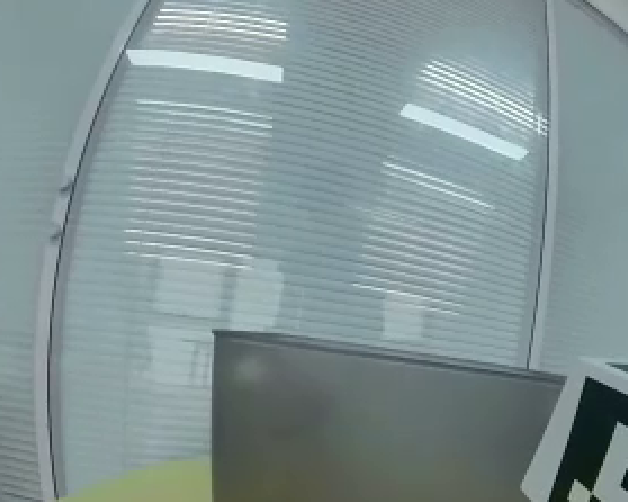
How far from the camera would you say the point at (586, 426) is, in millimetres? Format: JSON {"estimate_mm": 73}
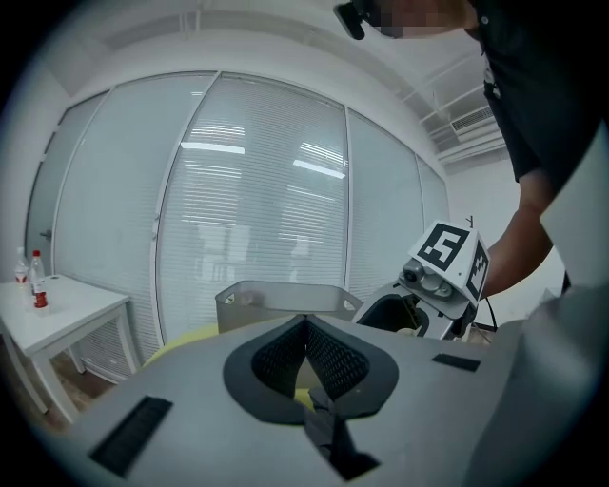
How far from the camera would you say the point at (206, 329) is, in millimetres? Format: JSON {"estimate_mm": 515}
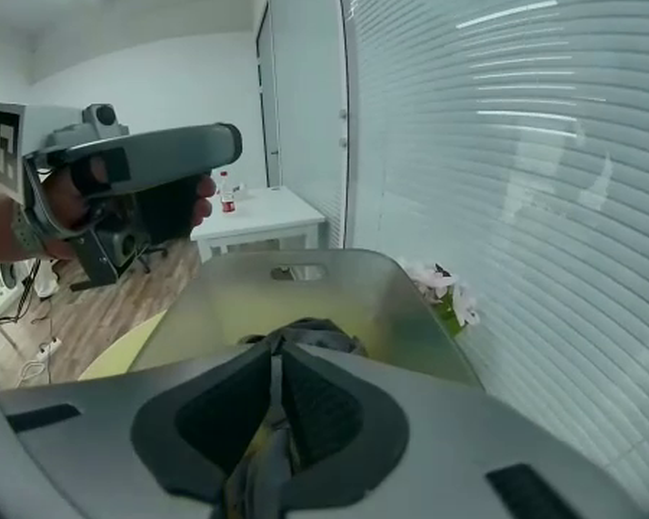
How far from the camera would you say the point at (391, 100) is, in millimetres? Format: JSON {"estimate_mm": 485}
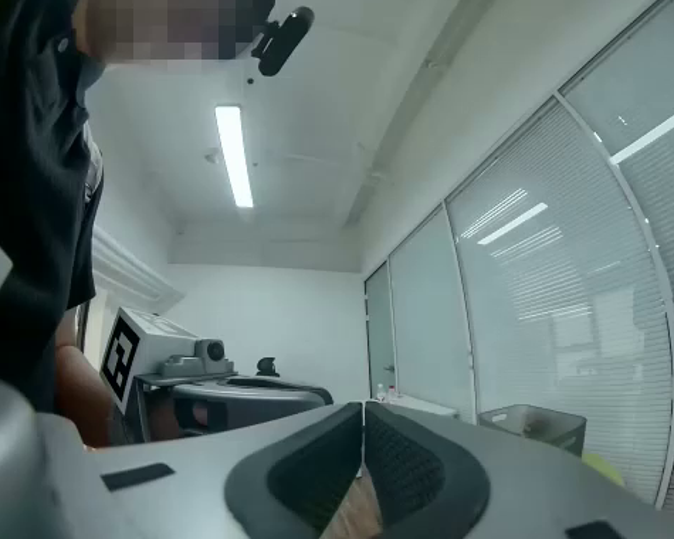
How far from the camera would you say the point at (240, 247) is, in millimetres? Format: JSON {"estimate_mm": 3318}
